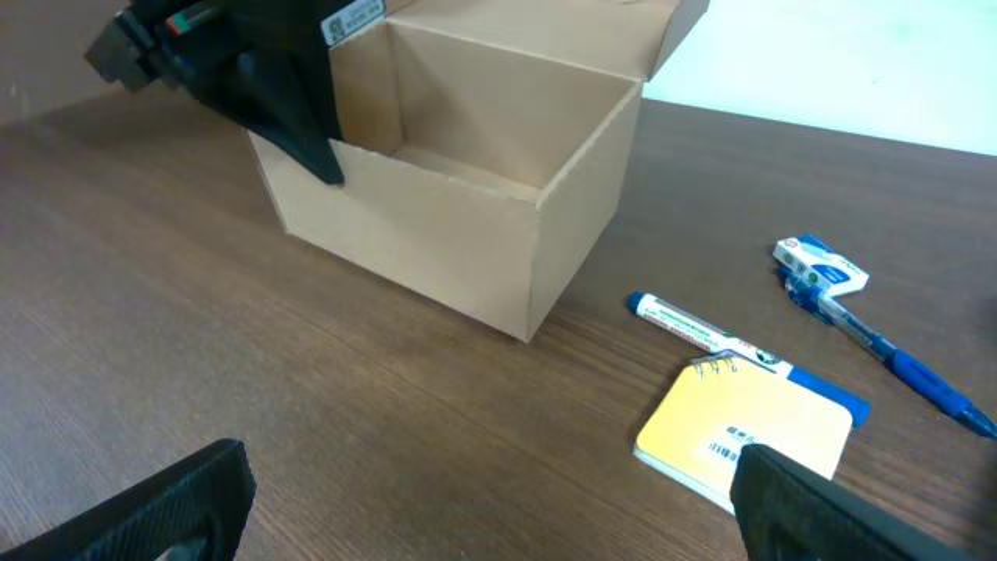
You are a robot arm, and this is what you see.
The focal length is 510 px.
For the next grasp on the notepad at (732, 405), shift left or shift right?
right
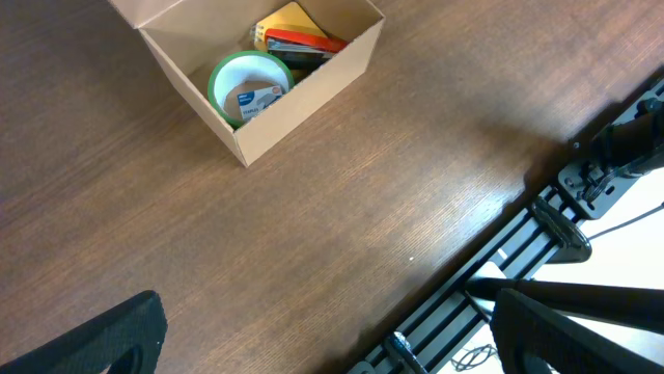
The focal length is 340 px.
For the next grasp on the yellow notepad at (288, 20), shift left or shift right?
left
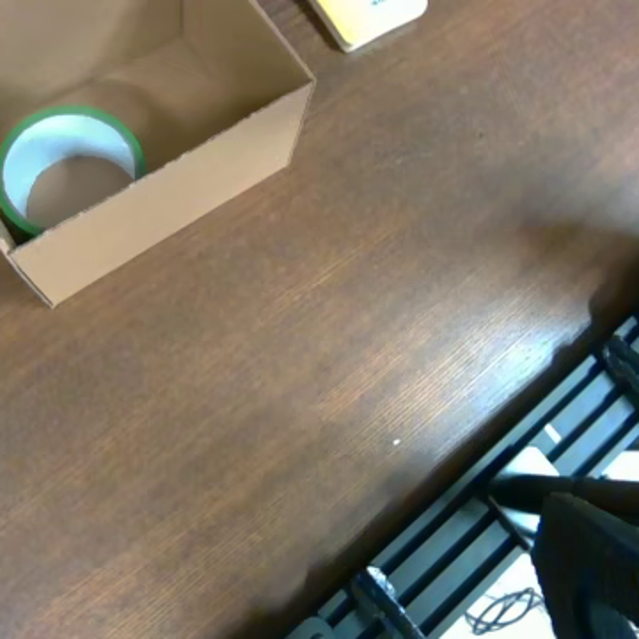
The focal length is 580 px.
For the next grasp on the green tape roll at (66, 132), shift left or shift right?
left
